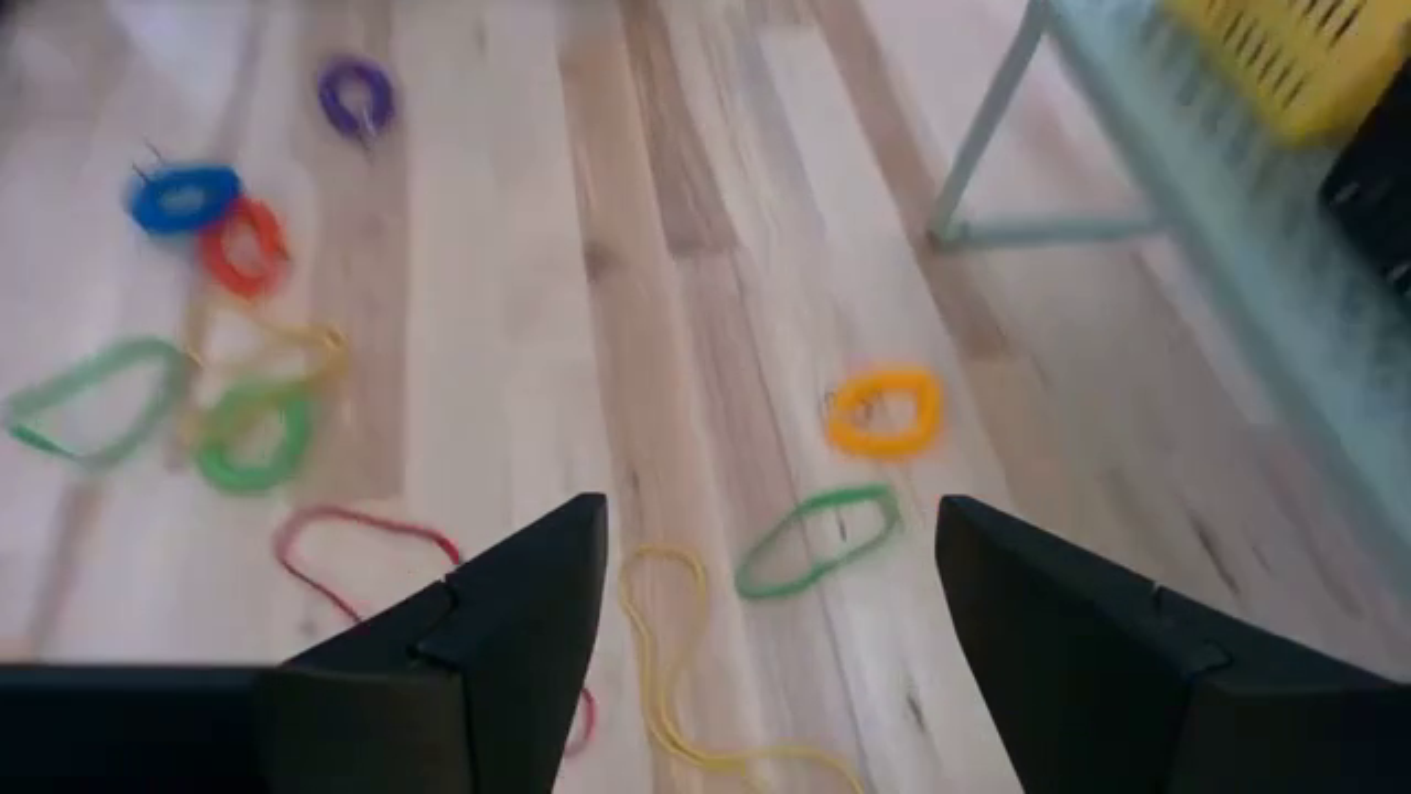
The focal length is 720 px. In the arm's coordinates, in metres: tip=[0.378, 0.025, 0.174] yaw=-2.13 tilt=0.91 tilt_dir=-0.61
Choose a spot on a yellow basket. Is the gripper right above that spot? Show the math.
Yellow basket: at (1310, 54)
Spot straight below the gripper: (704, 710)
Error right in the picture ≈ 0.178 m
Error up in the picture ≈ 0.166 m
Picture right, in the arm's axes = (cos(yaw), sin(yaw)) = (cos(-2.13), sin(-2.13)) = (-0.531, -0.848)
Picture up, in the arm's axes = (-sin(yaw), cos(yaw)) = (0.848, -0.531)
Move = error right × picture right + error up × picture up = 0.178 × (-0.531, -0.848) + 0.166 × (0.848, -0.531) = (0.046, -0.239) m
Goal = tip + move = (0.378, 0.025) + (0.046, -0.239) = (0.424, -0.214) m
Distance to move = √(0.046² + (-0.239)²) = 0.243 m
Lined up (within 0.02 m)? 0.243 ≥ 0.02, so no
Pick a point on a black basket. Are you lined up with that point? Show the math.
Black basket: at (1363, 190)
Spot straight below the gripper: (704, 710)
Error right in the picture ≈ 0.184 m
Error up in the picture ≈ 0.120 m
Picture right, in the arm's axes = (cos(yaw), sin(yaw)) = (cos(-2.13), sin(-2.13)) = (-0.531, -0.848)
Picture up, in the arm's axes = (-sin(yaw), cos(yaw)) = (0.848, -0.531)
Move = error right × picture right + error up × picture up = 0.184 × (-0.531, -0.848) + 0.120 × (0.848, -0.531) = (0.004, -0.220) m
Goal = tip + move = (0.378, 0.025) + (0.004, -0.220) = (0.382, -0.195) m
Distance to move = √(0.004² + (-0.220)²) = 0.220 m
Lined up (within 0.02 m)? 0.220 ≥ 0.02, so no
